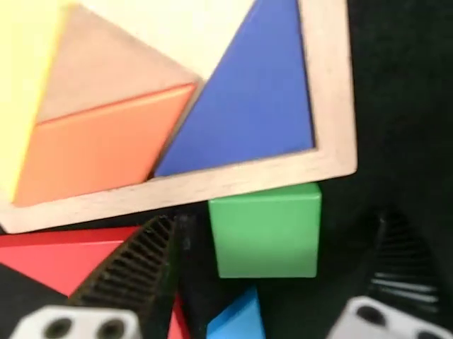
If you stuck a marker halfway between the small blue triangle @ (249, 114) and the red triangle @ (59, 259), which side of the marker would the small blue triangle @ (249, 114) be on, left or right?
Right
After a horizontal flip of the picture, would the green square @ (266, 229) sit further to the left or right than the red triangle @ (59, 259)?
Left
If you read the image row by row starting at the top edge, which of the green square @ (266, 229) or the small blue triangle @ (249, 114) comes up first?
The small blue triangle
